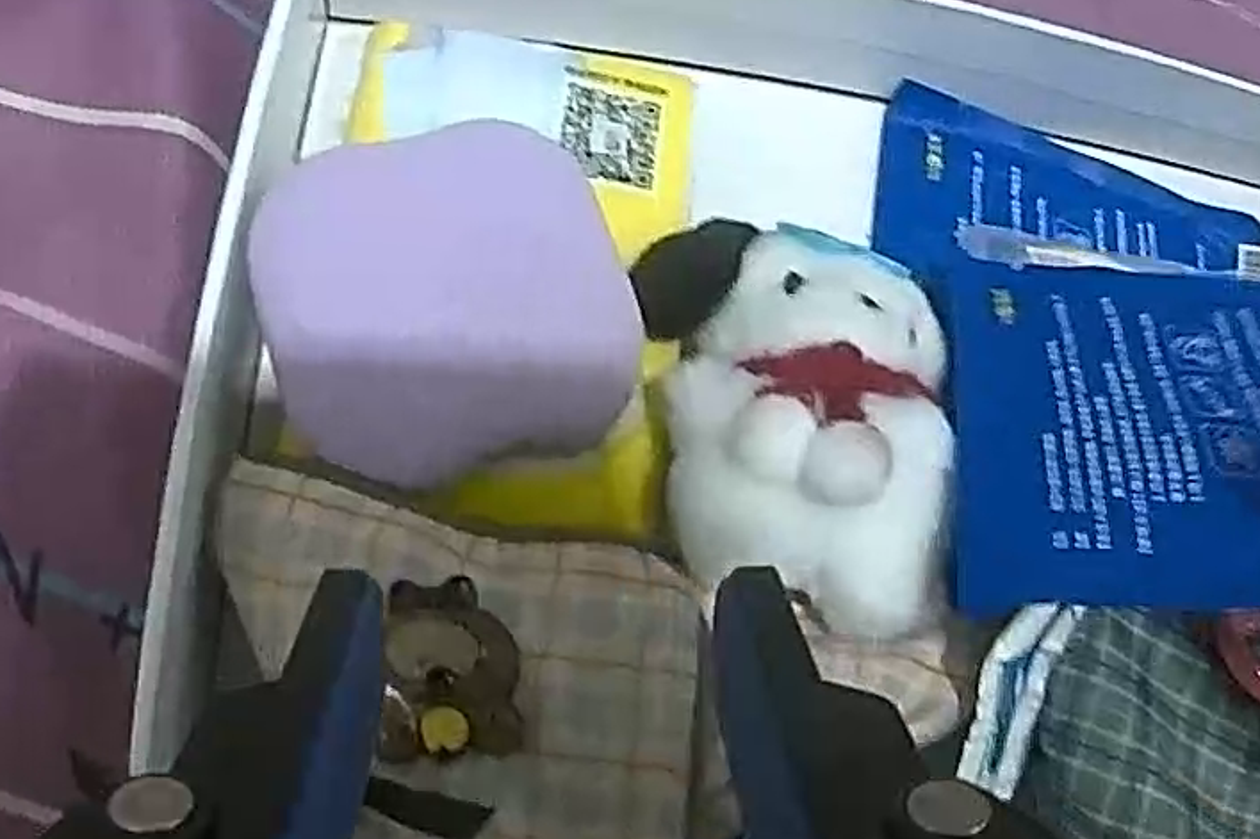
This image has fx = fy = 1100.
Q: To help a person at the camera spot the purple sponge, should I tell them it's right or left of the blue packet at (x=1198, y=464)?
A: left
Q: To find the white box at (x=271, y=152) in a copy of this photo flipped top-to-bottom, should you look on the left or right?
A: left
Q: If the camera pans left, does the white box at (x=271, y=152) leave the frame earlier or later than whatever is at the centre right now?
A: later
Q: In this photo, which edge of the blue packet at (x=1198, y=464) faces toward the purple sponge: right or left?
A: left
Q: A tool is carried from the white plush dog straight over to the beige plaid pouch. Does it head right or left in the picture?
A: left
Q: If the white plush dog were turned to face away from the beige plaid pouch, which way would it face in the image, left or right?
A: right
